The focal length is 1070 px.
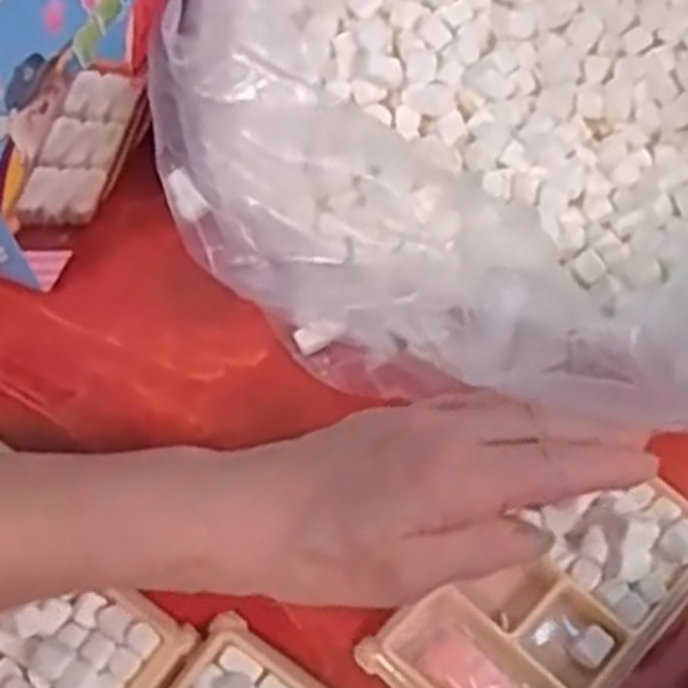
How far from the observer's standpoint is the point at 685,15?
0.467m

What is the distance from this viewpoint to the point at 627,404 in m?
0.372

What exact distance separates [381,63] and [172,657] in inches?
10.05

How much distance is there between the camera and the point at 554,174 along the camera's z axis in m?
0.452

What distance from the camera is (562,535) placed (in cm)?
41.5

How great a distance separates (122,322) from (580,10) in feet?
0.804

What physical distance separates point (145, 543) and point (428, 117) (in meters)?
0.232

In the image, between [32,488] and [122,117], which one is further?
[122,117]

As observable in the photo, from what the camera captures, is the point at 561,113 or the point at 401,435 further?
the point at 561,113

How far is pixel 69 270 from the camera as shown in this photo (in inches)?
18.70

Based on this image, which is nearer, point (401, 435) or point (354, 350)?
point (401, 435)

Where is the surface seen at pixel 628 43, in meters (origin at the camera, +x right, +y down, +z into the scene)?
(0.125, -0.132, 0.478)

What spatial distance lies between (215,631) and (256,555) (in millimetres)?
81

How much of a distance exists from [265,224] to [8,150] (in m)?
0.106

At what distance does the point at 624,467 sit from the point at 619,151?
0.163 m

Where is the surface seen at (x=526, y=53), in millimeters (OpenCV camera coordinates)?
(80, -126, 475)

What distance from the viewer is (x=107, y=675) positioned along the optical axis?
0.387 metres

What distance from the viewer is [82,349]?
0.461 m

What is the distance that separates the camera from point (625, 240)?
0.435m

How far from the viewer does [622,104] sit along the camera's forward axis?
47.4 centimetres

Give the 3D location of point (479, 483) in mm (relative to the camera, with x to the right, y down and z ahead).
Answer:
(44, 45, 342)
